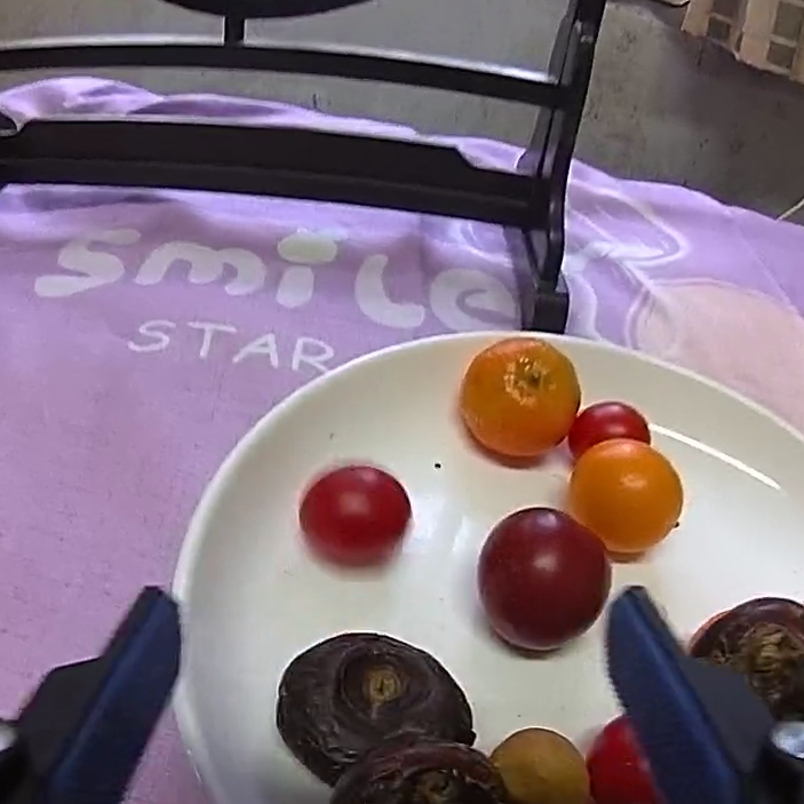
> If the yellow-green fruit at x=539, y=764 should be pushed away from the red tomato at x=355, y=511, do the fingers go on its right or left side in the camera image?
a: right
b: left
b: left
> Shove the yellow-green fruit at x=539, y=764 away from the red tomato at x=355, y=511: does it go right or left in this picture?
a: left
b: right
b: right
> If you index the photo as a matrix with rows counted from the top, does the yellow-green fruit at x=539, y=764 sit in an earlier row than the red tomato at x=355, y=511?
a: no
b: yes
a: no
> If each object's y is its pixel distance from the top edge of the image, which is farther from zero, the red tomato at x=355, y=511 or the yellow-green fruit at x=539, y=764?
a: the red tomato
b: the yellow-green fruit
b: the yellow-green fruit
